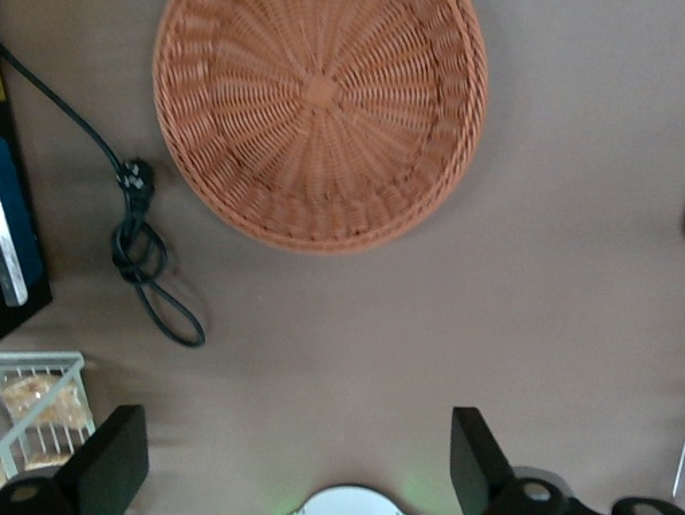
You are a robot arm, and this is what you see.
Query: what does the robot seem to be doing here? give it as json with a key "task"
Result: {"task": "unclear, the gripper is open and empty above a table with a few items on it"}
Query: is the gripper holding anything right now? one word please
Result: no
Query: With the spot at pixel (630, 16) as zero, what's the depth of the spot at pixel (113, 160)?
Result: 80 mm
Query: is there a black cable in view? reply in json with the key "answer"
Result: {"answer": "yes"}
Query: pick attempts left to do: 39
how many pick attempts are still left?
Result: 39 pick attempts
Query: depth of the spot at pixel (55, 11)
Result: 491 mm
